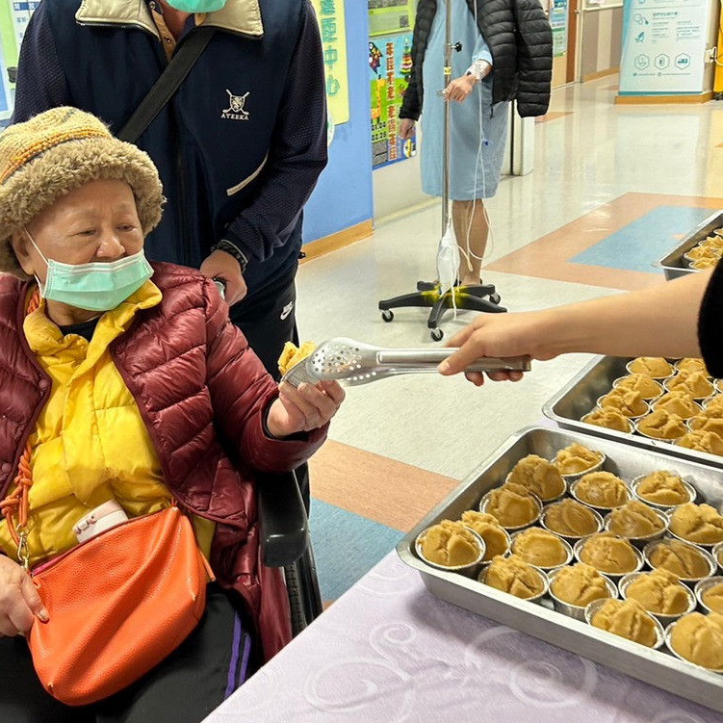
The metal tongs near 378,364: how wide, in feet? Answer in a sentence. It's about 0.1 feet across.
How much distance separates the camera from the metal tongs near 378,364, in feet? Tell me briefly. Close to 4.1 feet.
Tell me how wide the orange handbag near 112,601 is. (in feet) Tell me briefly. roughly 0.8 feet
Q: distance between the knitted beige hat near 55,175 and the orange handbag near 112,601, in feet? Answer in a sentence. My estimate is 1.7 feet.
How long is the metal tongs near 378,364 in reality, in feet? Tell me briefly. 0.8 feet end to end.
Next: the knitted beige hat near 55,175 or the person partially visible near 234,79, which is closer to the camera? Tell me briefly. The knitted beige hat.
